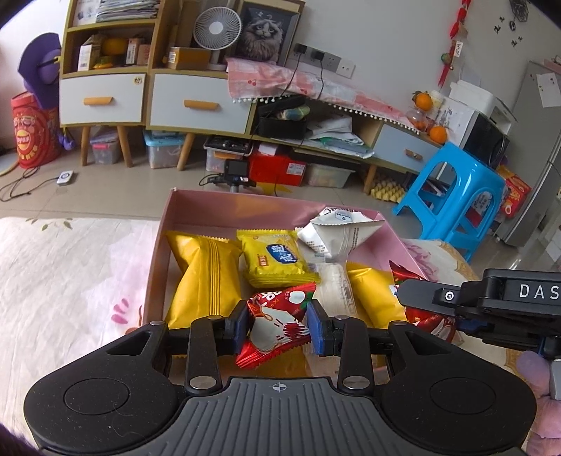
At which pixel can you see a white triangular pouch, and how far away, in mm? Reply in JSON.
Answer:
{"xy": [338, 233], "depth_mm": 258}

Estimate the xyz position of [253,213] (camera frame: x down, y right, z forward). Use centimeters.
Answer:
(-3.2, -3.0, 28.3)

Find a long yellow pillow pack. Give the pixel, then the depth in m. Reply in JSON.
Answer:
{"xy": [202, 277], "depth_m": 0.172}

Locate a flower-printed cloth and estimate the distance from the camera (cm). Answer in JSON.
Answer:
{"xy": [70, 267], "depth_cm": 19.0}

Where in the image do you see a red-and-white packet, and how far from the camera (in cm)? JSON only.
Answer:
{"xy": [277, 321], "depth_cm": 13.4}

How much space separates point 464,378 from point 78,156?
1338mm

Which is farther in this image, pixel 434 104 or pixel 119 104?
pixel 434 104

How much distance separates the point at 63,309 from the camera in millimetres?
159

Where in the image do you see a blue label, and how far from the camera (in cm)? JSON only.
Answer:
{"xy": [278, 255], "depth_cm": 22.7}

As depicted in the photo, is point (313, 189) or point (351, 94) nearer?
point (351, 94)

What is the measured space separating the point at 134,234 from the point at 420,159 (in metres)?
1.282

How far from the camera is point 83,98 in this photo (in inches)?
24.93

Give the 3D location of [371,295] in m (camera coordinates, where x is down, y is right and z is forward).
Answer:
(0.048, 0.083, 0.228)

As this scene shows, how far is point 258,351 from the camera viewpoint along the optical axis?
126 millimetres

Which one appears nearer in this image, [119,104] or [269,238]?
[269,238]

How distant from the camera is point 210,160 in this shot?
0.994 m

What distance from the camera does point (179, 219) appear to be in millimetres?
257

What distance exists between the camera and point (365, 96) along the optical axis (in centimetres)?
95.8

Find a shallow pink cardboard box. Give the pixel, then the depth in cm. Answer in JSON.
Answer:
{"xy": [196, 200], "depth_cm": 25.5}

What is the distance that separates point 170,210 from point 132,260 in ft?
0.199

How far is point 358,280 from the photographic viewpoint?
24.3cm

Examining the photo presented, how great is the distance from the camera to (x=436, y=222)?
944 millimetres

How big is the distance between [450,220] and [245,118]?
2.904 ft
